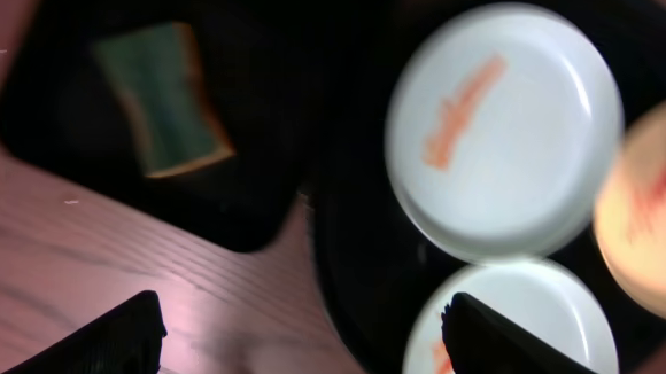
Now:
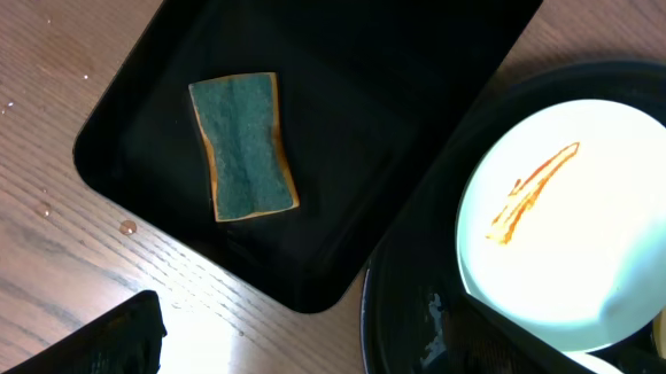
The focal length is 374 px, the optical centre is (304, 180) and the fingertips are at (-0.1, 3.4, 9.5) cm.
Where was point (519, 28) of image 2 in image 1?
out of view
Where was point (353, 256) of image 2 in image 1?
[285, 190]
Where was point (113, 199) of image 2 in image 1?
[44, 166]
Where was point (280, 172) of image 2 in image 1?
[207, 121]
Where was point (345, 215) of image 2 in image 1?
[280, 157]
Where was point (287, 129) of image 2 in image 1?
[211, 79]
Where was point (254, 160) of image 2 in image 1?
[177, 112]
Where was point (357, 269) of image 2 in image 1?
[289, 201]
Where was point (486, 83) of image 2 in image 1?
[393, 8]
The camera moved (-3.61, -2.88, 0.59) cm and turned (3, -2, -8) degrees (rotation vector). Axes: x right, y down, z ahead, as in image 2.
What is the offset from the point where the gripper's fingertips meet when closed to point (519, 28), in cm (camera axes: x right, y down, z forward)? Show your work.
Same point in image 1: out of view, so can't triangulate
Depth ≈ 24.5 cm
Right of the camera ≈ 14.3 cm
Down from the camera ≈ -10.1 cm
Offset = (right, down, depth) - fingertips = (14.3, -10.1, 24.5) - (-0.1, 3.4, 9.5) = (14.4, -13.5, 15.0) cm
Between the fingers? no
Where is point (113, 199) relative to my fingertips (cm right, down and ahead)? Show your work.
Same point in image 1: (44, 166)
Lens distortion: small
Corrected for the turn = (44, 166) rotated by (-3, 2, 8) degrees = (67, 151)
Disparity in y = 151 - 199 = -48 px
Pixels from centre = 151 - 180 = -29 px
Depth = (focal length · move down - pixels from centre · move ahead) / disparity = (374 · (-2.88) - (-29) · 0.59) / (-48) = (-1077.12 - (-17.11)) / (-48) = -1060.01 / (-48) = 22.1 cm
Right of the camera = (x - centre x) · depth / focal length = (113 - 304) · 22.1 / 374 = -11.3 cm
Down from the camera = (y - centre y) · depth / focal length = (199 - 180) · 22.1 / 374 = 1.1 cm
Offset = (right, down, depth) - fingertips = (-11.3, 1.1, 22.1) - (-0.1, 3.4, 9.5) = (-11.2, -2.3, 12.6) cm
Between the fingers? no
